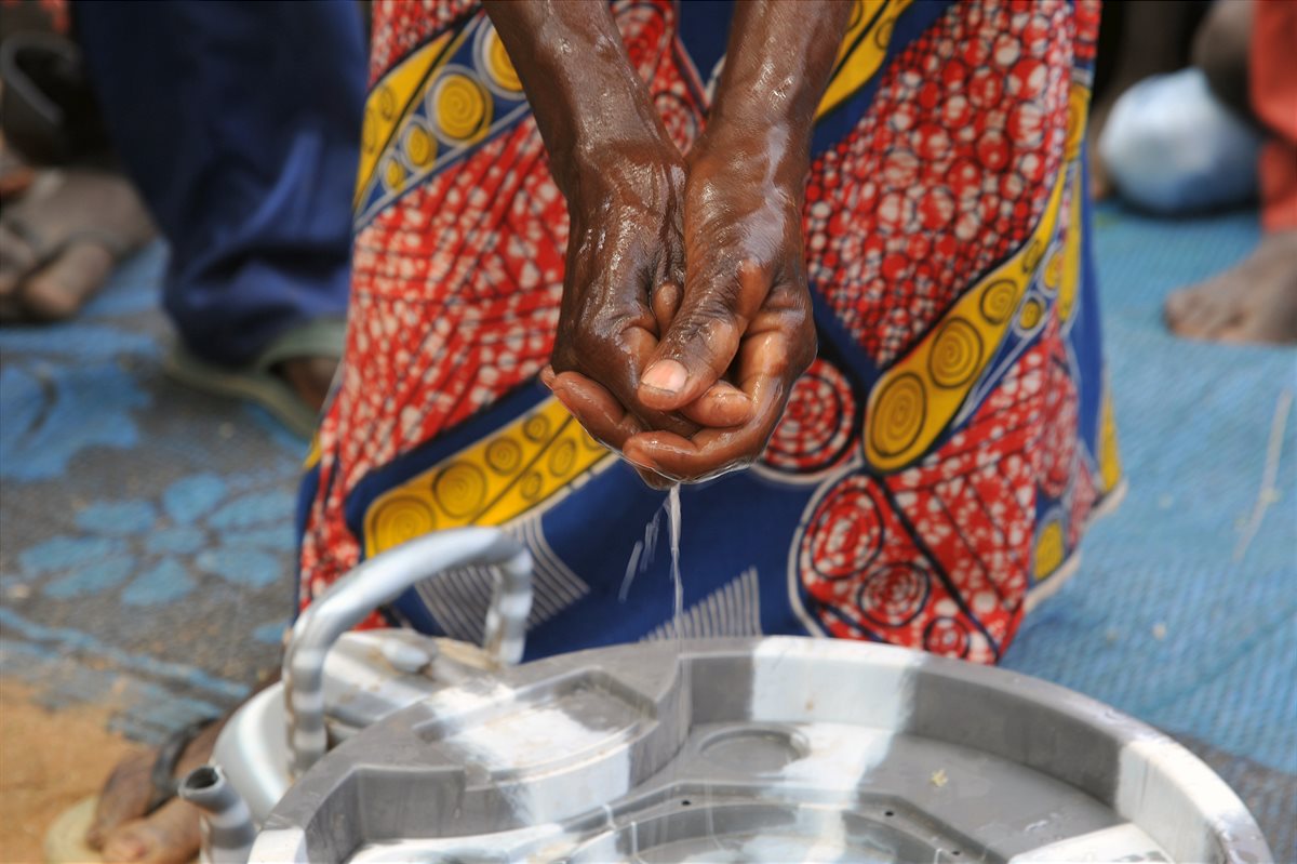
Estimate depth: the sandal at (x=265, y=372). [feet] Roughly is fine.
7ft.
